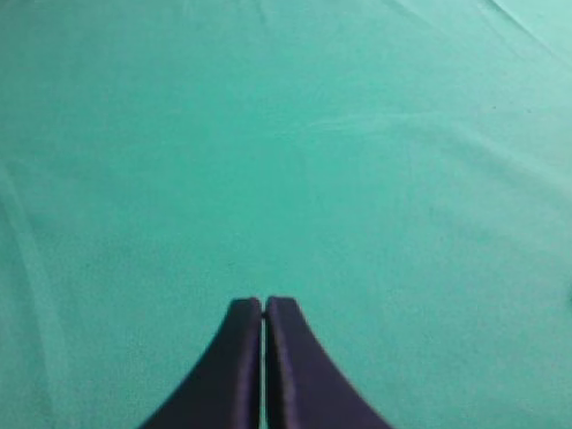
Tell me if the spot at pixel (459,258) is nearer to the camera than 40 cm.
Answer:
yes
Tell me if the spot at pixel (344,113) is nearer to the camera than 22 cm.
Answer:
no
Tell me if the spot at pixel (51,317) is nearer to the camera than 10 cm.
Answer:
no
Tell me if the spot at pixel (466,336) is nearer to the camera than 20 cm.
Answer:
no
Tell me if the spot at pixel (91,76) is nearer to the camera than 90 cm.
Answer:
yes
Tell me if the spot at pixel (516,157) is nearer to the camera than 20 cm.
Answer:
no
